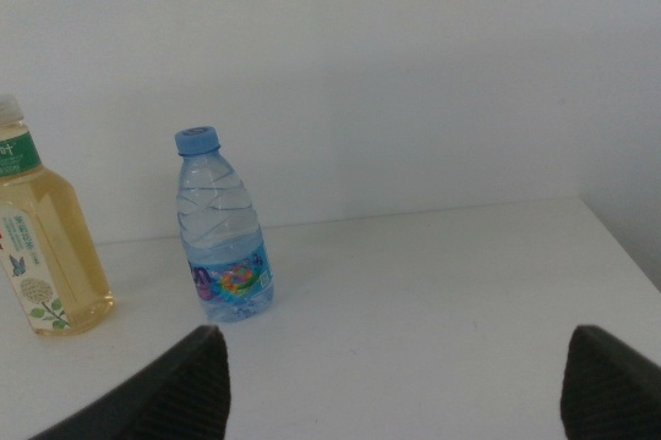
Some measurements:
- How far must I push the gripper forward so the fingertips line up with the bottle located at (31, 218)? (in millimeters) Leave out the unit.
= 316
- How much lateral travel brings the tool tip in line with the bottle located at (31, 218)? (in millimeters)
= left 276
